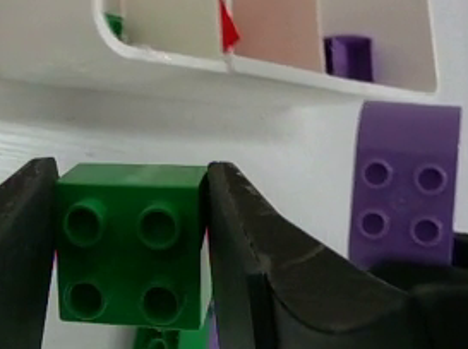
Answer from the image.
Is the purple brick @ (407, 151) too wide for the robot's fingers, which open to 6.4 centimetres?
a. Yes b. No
b.

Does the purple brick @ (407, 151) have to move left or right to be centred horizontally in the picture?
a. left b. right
a.

